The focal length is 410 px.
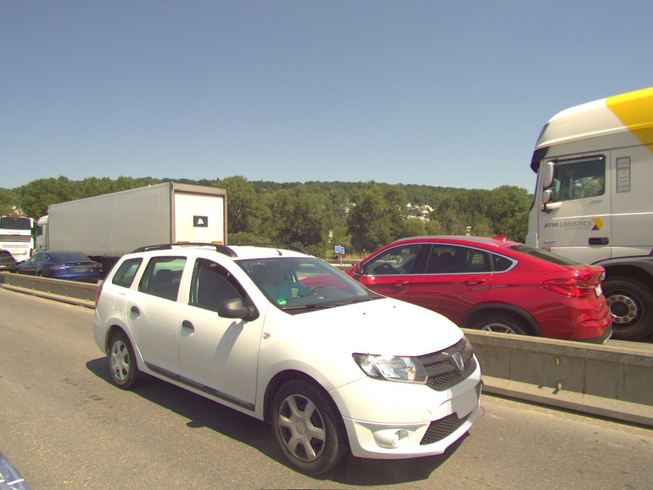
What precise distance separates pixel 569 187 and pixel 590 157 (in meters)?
0.62

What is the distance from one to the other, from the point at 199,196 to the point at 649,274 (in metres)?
13.7

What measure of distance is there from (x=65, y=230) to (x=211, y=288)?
20533mm

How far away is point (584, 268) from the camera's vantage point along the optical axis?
4522mm

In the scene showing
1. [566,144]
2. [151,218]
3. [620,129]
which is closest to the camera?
[620,129]

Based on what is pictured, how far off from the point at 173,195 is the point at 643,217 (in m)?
13.5

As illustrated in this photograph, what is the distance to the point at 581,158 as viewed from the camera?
696 centimetres

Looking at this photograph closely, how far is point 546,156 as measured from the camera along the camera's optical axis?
756 centimetres

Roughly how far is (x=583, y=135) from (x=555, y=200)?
1082 millimetres

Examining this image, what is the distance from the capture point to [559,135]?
719cm

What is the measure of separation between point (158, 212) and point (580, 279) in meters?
14.3

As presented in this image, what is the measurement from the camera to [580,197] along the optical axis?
22.8ft

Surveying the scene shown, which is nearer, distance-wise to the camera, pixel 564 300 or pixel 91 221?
pixel 564 300

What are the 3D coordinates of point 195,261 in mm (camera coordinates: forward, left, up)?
(5037, 1656, -206)

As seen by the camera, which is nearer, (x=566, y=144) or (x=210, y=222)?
(x=566, y=144)

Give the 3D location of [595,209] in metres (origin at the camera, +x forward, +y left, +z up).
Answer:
(6.79, -4.30, 0.56)

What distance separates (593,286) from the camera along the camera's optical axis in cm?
451

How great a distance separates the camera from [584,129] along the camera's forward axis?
691 centimetres

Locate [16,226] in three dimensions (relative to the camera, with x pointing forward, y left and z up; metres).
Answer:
(31.07, 24.73, 1.40)

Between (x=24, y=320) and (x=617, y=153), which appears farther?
(x=24, y=320)

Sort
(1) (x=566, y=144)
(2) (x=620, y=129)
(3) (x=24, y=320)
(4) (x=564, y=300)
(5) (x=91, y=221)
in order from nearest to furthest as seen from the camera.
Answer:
(4) (x=564, y=300), (2) (x=620, y=129), (1) (x=566, y=144), (3) (x=24, y=320), (5) (x=91, y=221)

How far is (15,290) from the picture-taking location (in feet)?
45.6

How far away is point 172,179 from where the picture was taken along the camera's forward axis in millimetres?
14840
